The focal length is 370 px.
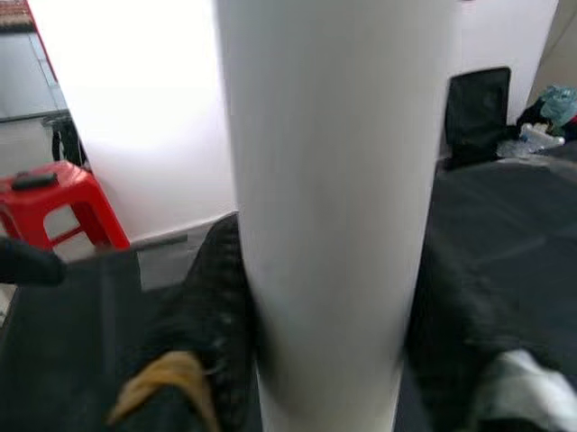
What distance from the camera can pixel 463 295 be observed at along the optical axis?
0.059 meters

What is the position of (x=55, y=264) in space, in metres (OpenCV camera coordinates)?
(-0.138, 0.030, 0.206)

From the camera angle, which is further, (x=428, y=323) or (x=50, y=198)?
(x=50, y=198)

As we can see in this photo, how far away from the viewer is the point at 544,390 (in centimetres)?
5.7

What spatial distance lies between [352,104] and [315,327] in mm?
37

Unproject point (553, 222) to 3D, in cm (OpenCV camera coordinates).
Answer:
(26.3, 1.0, 36.5)

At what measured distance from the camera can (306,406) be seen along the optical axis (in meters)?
0.072

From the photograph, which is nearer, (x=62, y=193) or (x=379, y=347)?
(x=379, y=347)

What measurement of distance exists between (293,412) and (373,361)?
0.022 meters

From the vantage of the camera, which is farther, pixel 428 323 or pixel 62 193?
pixel 62 193

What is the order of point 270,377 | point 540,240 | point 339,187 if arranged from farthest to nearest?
point 540,240 > point 270,377 > point 339,187

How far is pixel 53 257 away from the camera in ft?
0.680

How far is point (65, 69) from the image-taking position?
96.7cm

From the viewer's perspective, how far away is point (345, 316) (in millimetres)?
61

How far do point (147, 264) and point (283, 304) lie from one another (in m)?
0.330

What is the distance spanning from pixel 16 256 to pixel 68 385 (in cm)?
10.0

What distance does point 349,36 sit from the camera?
0.052 meters

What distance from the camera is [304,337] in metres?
0.063

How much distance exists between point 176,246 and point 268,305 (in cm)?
34.0

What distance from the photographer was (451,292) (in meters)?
0.060

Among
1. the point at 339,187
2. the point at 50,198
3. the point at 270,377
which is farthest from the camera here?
the point at 50,198

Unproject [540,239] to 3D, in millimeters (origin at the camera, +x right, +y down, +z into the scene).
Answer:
(235, 25, 342)

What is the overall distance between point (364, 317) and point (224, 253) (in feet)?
0.092
